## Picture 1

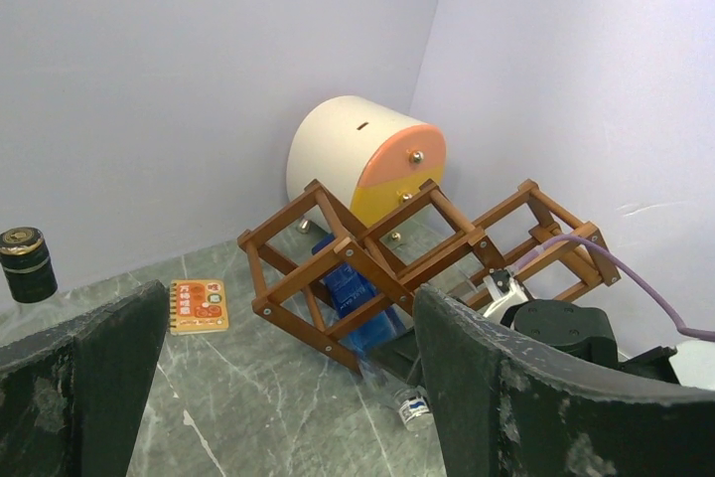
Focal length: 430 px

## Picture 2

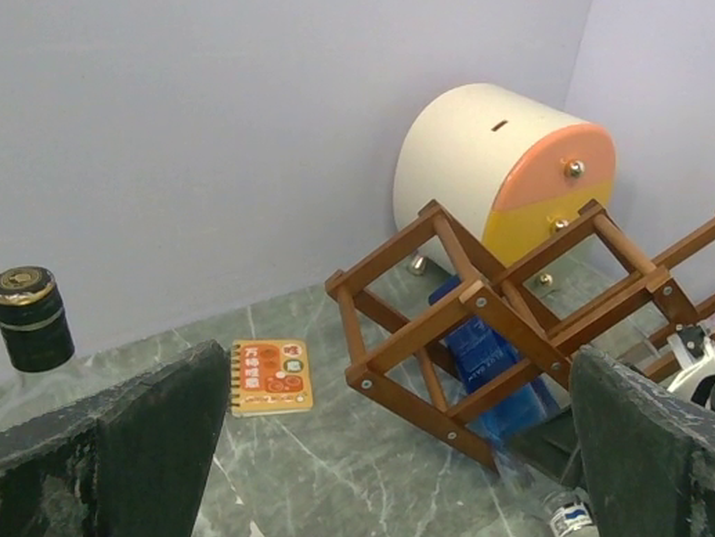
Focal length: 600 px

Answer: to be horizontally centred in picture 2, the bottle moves right.
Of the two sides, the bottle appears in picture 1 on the left.
